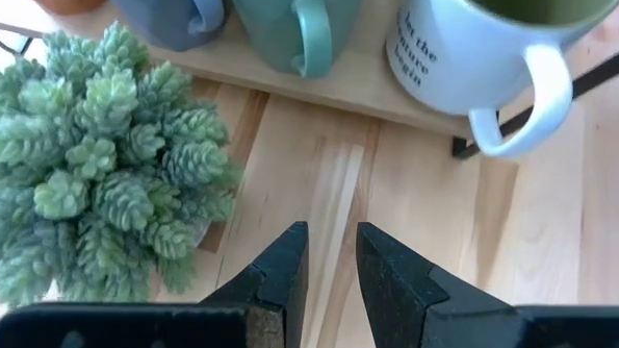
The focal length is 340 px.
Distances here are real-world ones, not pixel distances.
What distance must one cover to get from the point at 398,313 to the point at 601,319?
0.039 metres

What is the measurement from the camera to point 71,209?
126 millimetres

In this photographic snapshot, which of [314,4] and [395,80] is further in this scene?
[395,80]

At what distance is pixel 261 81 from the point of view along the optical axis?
0.244 m

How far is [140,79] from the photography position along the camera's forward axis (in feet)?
0.560

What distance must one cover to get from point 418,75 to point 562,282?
7.41 inches

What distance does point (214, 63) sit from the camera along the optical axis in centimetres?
24.6

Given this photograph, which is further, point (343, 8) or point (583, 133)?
point (583, 133)

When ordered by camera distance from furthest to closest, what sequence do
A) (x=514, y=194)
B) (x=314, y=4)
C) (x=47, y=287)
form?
(x=514, y=194), (x=314, y=4), (x=47, y=287)

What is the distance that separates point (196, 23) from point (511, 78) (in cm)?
18.8

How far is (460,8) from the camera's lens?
0.157m

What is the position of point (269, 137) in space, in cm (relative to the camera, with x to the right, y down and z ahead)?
(-3.2, -3.0, 27.5)

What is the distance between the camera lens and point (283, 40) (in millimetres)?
198

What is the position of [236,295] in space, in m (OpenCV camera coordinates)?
(-0.014, 0.023, 0.063)

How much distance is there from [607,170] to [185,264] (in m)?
0.325

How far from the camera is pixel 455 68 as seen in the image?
18.5 cm

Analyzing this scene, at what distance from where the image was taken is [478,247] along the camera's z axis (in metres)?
0.253

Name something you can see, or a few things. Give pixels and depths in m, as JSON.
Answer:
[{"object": "plant", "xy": [95, 154], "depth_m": 0.136}]
